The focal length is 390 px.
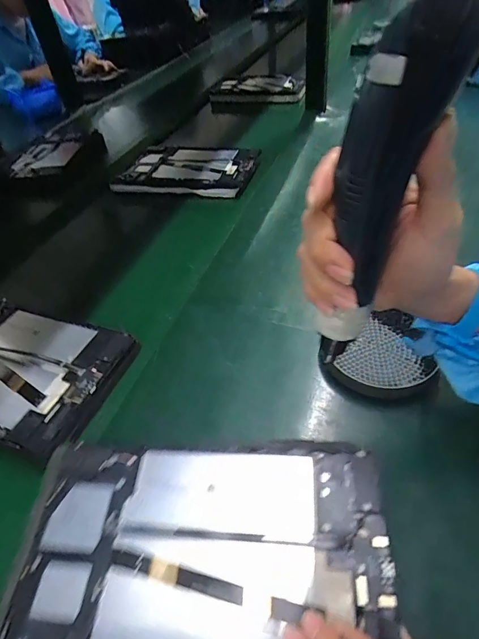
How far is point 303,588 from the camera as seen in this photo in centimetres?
24.1

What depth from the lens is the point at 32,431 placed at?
0.35 meters

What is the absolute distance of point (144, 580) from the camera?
25.4 cm

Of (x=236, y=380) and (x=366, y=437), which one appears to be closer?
(x=366, y=437)

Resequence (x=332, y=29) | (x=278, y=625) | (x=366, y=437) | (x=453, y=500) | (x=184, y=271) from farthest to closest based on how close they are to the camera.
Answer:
(x=332, y=29) > (x=184, y=271) > (x=366, y=437) > (x=453, y=500) > (x=278, y=625)

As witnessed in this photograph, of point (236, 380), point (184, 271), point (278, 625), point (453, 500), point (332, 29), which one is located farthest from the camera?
point (332, 29)

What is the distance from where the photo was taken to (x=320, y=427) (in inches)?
14.02

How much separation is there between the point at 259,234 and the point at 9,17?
3.815 feet

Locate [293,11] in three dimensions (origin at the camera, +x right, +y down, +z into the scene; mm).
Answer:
(199, -1148, 1455)

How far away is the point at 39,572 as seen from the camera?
0.874 ft

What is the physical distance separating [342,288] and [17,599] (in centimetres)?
28.9

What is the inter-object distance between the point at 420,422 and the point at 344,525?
14.4 cm

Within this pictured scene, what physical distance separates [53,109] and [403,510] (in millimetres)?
1241

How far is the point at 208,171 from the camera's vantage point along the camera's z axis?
682 mm

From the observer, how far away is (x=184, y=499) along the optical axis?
285 millimetres

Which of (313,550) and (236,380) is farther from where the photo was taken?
(236,380)

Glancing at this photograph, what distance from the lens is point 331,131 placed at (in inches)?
30.60

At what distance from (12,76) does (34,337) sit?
109.7cm

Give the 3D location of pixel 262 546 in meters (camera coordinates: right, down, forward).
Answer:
(0.015, 0.150, 0.259)

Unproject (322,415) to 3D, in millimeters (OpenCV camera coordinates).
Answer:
(77, 90, 365)

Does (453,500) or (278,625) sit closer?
(278,625)

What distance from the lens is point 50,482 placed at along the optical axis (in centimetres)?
30.5

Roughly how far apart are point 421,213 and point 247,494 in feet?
0.72
